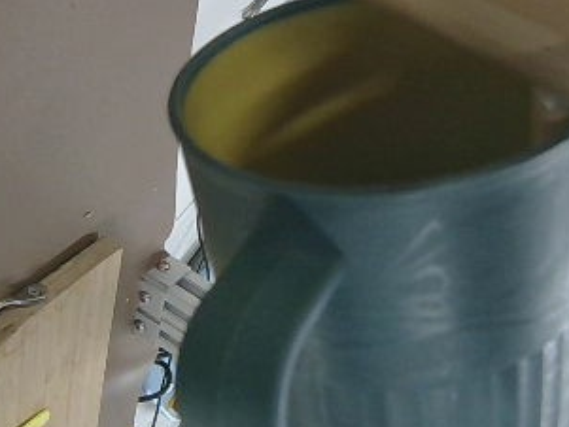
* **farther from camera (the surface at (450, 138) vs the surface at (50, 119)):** surface at (50, 119)
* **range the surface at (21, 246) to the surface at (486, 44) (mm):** 406
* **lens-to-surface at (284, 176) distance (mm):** 168
